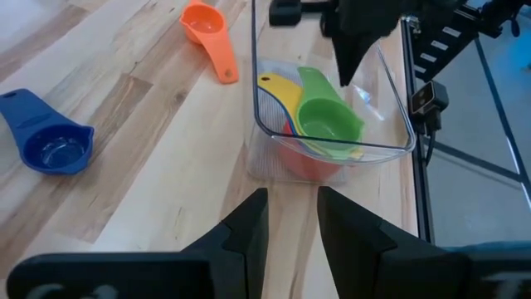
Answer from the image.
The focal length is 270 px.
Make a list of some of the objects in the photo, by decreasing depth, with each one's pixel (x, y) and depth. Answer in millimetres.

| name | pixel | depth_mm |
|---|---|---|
| orange measuring cup | [203, 24] | 395 |
| green measuring cup | [320, 113] | 304 |
| clear plastic bin | [304, 127] | 299 |
| red measuring cup | [307, 168] | 296 |
| yellow measuring cup | [288, 94] | 292 |
| blue measuring cup | [47, 142] | 251 |

